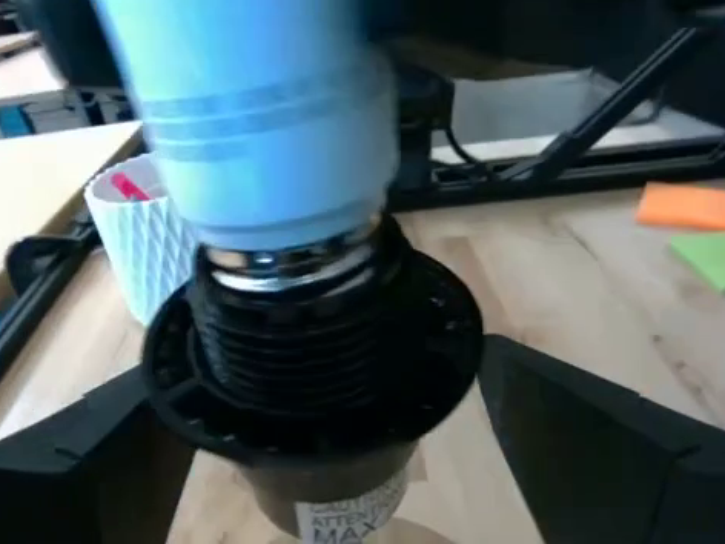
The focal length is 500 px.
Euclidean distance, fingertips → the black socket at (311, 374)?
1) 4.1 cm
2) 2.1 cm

1

